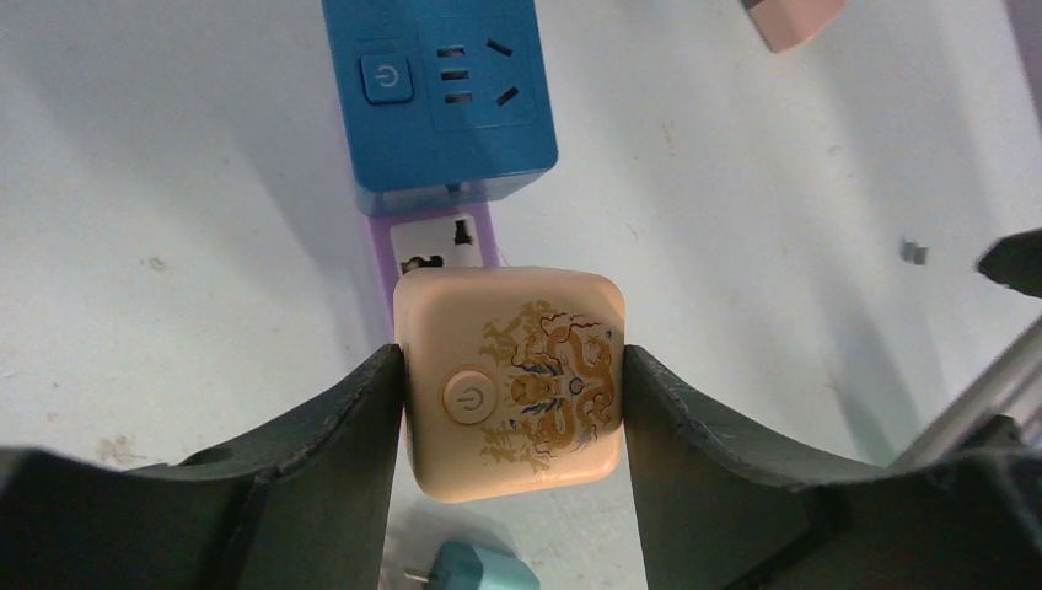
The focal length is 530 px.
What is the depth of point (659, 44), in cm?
27.8
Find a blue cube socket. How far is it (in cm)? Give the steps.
Location: (435, 58)
Edge pixels: (343, 110), (544, 77)
Size in pixels = sqrt((544 - 343)^2 + (110 - 77)^2) = 204 px
Physical size ≈ 5.8 cm
Distance = focal length * physical size / size in pixels = 530 * 5.8 / 204 = 15.1 cm
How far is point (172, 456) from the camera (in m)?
0.20
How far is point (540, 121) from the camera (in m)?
0.15
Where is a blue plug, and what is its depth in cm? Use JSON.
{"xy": [472, 568], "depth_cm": 22.5}
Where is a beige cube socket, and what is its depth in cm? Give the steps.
Location: (508, 332)
Edge pixels: (409, 384), (621, 384)
Size in pixels = 621 - 409 = 212 px
Physical size ≈ 5.4 cm
Distance = focal length * physical size / size in pixels = 530 * 5.4 / 212 = 13.5 cm
